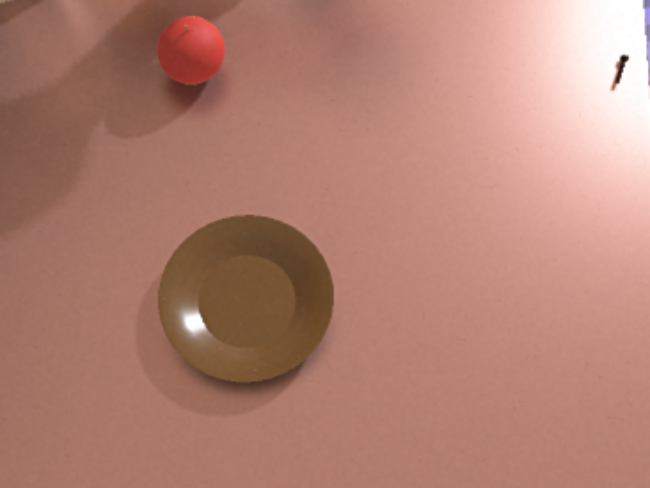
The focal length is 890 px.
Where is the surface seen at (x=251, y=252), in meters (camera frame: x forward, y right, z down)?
(0.841, -0.069, 0.008)

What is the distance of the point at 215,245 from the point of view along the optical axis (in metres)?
0.836

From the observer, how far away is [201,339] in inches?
31.59

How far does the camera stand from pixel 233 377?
78.0 cm

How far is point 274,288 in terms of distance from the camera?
829 mm

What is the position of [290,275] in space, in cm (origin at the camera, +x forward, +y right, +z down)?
(83.3, -3.2, 3.0)

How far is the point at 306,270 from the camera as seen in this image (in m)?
0.828

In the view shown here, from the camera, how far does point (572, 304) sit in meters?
0.834

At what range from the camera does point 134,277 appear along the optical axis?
32.83 inches

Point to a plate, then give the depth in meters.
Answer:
(245, 299), 0.824 meters

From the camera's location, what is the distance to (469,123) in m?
0.907
